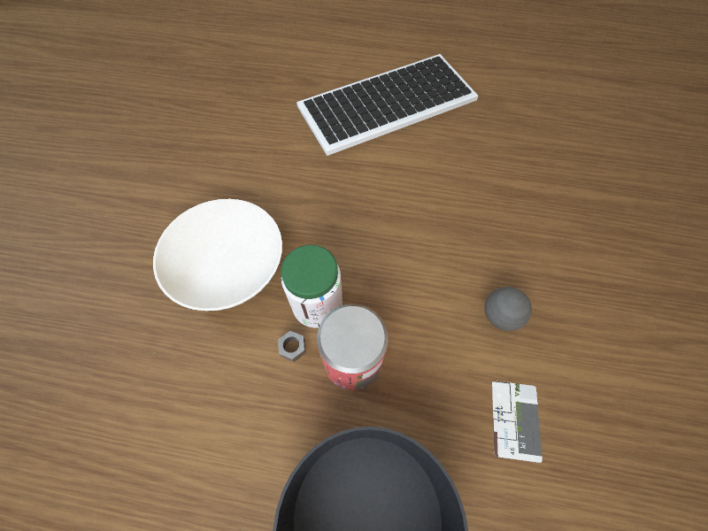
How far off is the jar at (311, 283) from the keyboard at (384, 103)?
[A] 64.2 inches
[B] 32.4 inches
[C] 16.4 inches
C
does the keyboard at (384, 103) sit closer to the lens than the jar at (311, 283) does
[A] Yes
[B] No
B
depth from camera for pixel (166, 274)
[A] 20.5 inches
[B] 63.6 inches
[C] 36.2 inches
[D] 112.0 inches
A
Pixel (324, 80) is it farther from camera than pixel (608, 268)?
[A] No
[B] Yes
B
